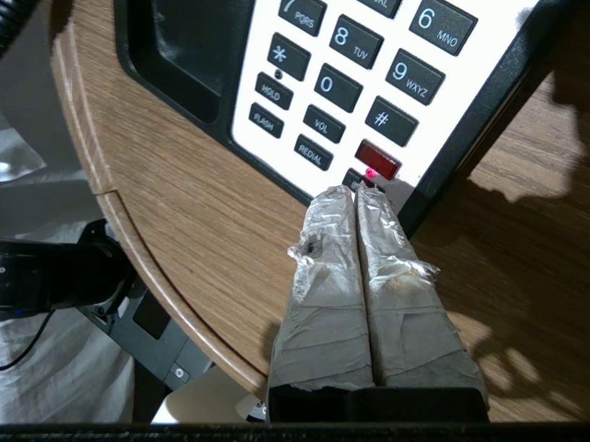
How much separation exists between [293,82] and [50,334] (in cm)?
83.4

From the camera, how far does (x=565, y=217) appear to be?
13.4cm

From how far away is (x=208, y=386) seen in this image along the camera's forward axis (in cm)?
31.8

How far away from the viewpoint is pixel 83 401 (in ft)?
3.059

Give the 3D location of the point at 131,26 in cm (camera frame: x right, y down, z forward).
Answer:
(-6.7, -8.0, 16.5)

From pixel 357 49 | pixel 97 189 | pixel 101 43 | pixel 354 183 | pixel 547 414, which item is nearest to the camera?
pixel 357 49

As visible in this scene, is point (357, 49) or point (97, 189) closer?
point (357, 49)

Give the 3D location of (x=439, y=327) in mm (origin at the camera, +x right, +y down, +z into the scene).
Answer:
(29, 21, 77)

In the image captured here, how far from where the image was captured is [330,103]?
12.7 cm

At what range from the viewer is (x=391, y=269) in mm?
89

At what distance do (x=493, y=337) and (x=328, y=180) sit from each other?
0.104 m

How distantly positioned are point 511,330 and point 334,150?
0.110 m

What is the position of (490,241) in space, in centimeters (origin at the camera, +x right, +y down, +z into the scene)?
(7.8, 0.8, 15.3)

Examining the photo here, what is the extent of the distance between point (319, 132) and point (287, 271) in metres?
0.098

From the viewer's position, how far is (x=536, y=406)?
168 mm

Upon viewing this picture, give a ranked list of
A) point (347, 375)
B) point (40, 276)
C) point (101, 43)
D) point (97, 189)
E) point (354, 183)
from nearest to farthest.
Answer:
point (347, 375)
point (354, 183)
point (101, 43)
point (97, 189)
point (40, 276)

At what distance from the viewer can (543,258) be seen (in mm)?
143

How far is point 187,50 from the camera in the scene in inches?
6.61

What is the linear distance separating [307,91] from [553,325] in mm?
132

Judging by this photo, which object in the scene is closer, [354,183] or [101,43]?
[354,183]

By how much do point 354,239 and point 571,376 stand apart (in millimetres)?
129

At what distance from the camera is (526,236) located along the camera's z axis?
14.4cm

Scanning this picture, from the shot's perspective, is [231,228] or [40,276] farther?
[40,276]
